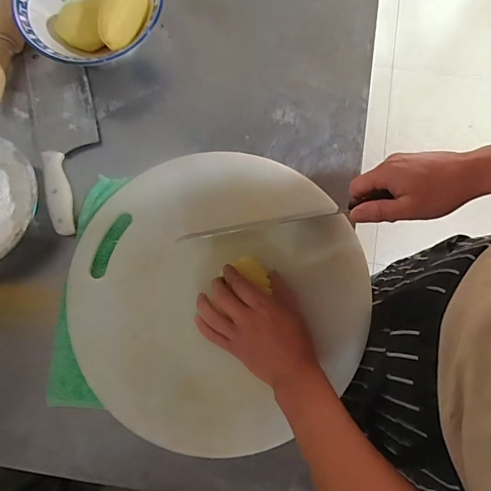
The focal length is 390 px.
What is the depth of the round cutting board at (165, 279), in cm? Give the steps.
Opposite edges: (66, 304), (372, 304)
Real size ≈ 38.7 cm
Size in the image = 372 - 66 = 306 px
Distance = focal length × real size / size in the image = 390 × 38.7 / 306 = 49.3 cm
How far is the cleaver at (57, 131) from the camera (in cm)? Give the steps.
Opposite edges: (44, 56), (69, 236)
Real size ≈ 24.9 cm
Size in the image = √((69 - 44)² + (236 - 56)²) = 182 px
Distance = focal length × real size / size in the image = 390 × 24.9 / 182 = 53.4 cm
